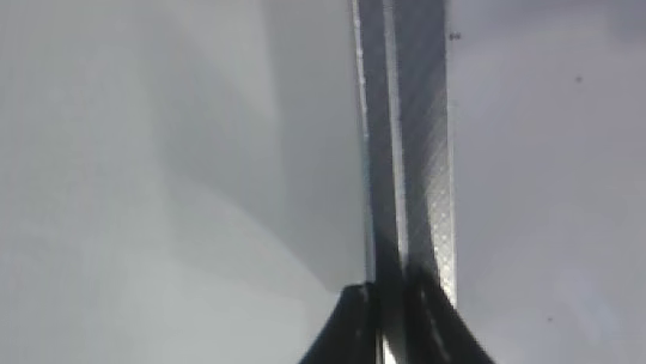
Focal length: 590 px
[INFO] the frame rail at pixel (407, 86) left-right offset from the gripper axis: Right 0.3 cm
[INFO] Wrist image vertical direction from the gripper axis for the frame rail at pixel (407, 86): Up
[INFO] fingertip plane to the frame rail at pixel (407, 86): 1.9 cm
